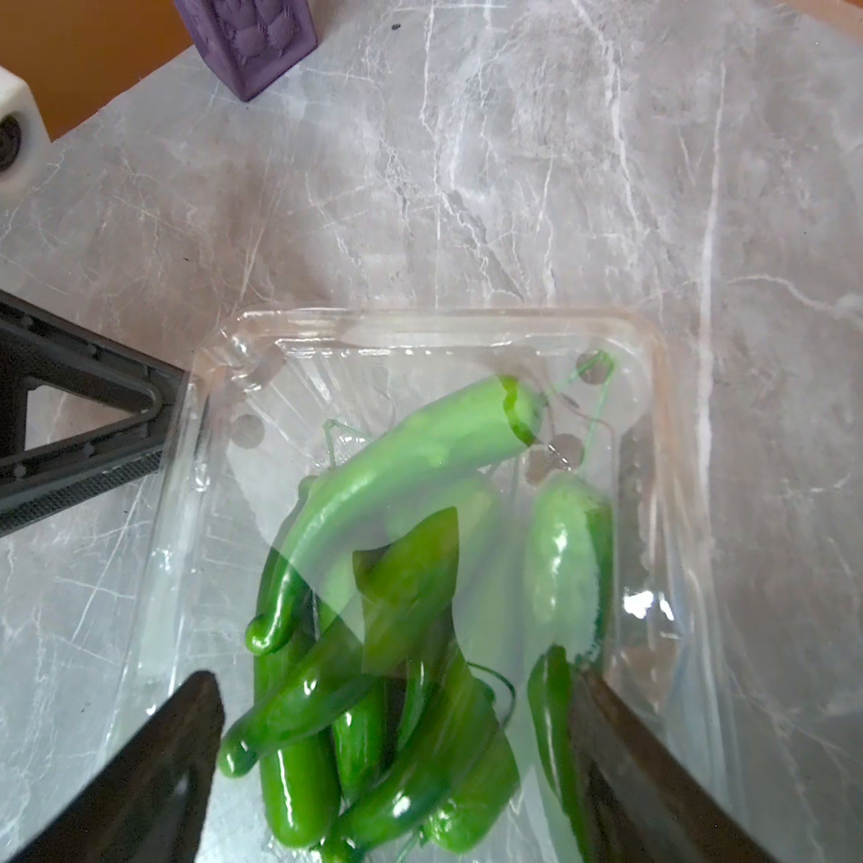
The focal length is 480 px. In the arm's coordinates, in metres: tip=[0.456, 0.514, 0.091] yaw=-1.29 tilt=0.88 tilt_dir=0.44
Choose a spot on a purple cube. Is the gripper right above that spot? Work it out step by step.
Purple cube: at (254, 37)
Going straight down, the gripper lands at: (417, 687)
Error right in the image ≈ -0.087 m
Error up in the image ≈ 0.289 m
Image right, in the arm's axes = (cos(yaw), sin(yaw)) = (cos(-1.29), sin(-1.29)) = (0.277, -0.961)
Image up, in the arm's axes = (-sin(yaw), cos(yaw)) = (0.961, 0.277)
Move = error right * image right + error up * image up = -0.087 * (0.277, -0.961) + 0.289 * (0.961, 0.277) = (0.254, 0.164) m
Target = tip + move = (0.456, 0.514) + (0.254, 0.164) = (0.710, 0.678) m
Length of the move = sqrt(0.254^2 + 0.164^2) = 0.302 m
Lined up (within 0.02 m)? 0.302 >= 0.02, so no
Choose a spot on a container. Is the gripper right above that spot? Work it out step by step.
Container: at (301, 382)
Going straight down, the gripper lands at: (417, 687)
Error right in the image ≈ -0.054 m
Error up in the image ≈ 0.105 m
Image right, in the arm's axes = (cos(yaw), sin(yaw)) = (cos(-1.29), sin(-1.29)) = (0.277, -0.961)
Image up, in the arm's axes = (-sin(yaw), cos(yaw)) = (0.961, 0.277)
Move = error right * image right + error up * image up = -0.054 * (0.277, -0.961) + 0.105 * (0.961, 0.277) = (0.086, 0.081) m
Target = tip + move = (0.456, 0.514) + (0.086, 0.081) = (0.542, 0.595) m
Length of the move = sqrt(0.086^2 + 0.081^2) = 0.118 m
Lined up (within 0.02 m)? 0.118 >= 0.02, so no
